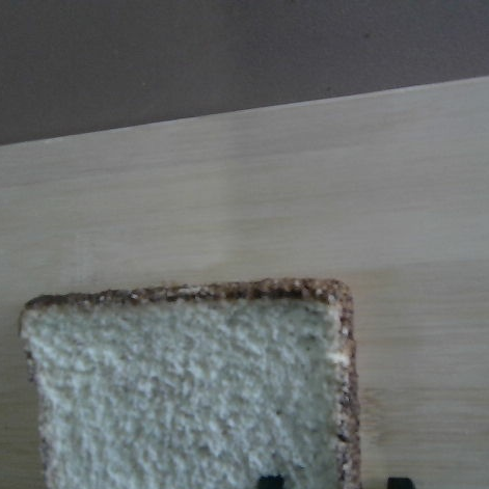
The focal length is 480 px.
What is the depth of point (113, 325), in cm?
15.0
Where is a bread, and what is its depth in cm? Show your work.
Location: (179, 396)
Edges: (38, 395), (358, 387)
Apparent span = sqrt((358 - 38)**2 + (395 - 387)**2) = 320 px
Actual span ~ 10.3 cm
Depth = focal length * actual span / apparent span = 480 * 10.3 / 320 = 15.4 cm
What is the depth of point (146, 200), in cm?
16.7
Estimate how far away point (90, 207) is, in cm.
17.1
